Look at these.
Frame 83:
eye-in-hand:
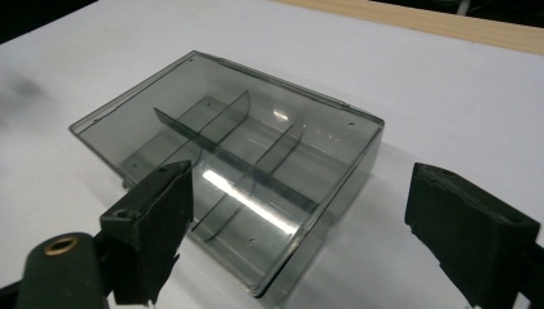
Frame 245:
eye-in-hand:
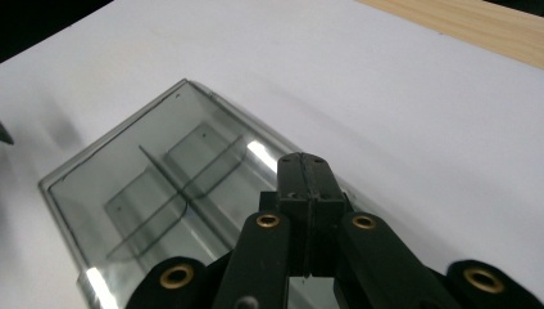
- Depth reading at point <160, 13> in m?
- 0.375 m
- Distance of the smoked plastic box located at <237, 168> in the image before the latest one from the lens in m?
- 0.225 m
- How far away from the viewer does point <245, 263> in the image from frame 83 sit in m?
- 0.175 m
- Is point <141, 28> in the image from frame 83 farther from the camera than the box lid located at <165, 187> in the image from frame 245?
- yes
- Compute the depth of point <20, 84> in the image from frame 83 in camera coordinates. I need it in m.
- 0.366 m
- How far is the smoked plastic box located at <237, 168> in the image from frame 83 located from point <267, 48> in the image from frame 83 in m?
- 0.178 m
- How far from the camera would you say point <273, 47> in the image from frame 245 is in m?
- 0.294 m
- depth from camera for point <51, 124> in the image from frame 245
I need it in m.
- 0.298 m
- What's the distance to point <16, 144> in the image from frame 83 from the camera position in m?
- 0.285 m
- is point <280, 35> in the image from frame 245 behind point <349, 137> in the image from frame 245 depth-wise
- yes
